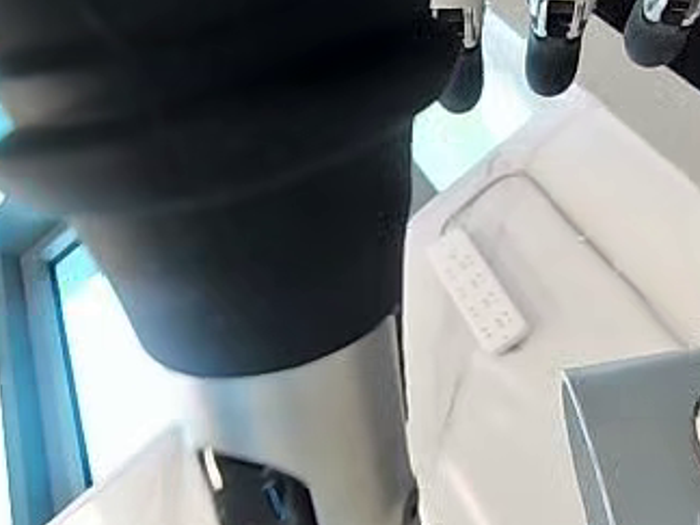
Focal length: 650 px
Of the point at x=523, y=355 and the point at x=327, y=394, the more distant from the viewpoint is the point at x=523, y=355.
From where the picture was taken, the point at x=7, y=44 is about 51 millimetres away.
The camera's distance to the point at x=292, y=325 comes out to 64 millimetres.
The estimated depth of the point at x=240, y=476 from the camera is 69 millimetres.
Relative to the camera, the point at x=560, y=59 sits at a depth of 187 millimetres.
The actual distance between the point at x=7, y=44 and the point at x=240, y=476 is close to 45 millimetres.
In camera coordinates, the point at x=623, y=372 has a depth of 129 millimetres.
